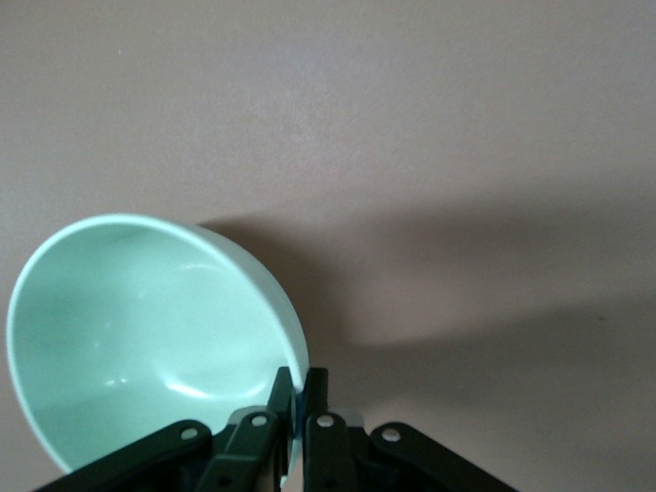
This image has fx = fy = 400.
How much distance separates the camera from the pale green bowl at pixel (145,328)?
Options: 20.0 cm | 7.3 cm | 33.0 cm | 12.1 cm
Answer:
20.0 cm
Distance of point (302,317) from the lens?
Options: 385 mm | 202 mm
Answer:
202 mm
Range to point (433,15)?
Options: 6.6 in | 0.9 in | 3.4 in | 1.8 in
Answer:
6.6 in
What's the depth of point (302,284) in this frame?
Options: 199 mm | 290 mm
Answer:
199 mm
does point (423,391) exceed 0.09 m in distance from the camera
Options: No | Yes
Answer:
Yes
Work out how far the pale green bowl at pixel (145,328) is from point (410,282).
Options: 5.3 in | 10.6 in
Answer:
5.3 in
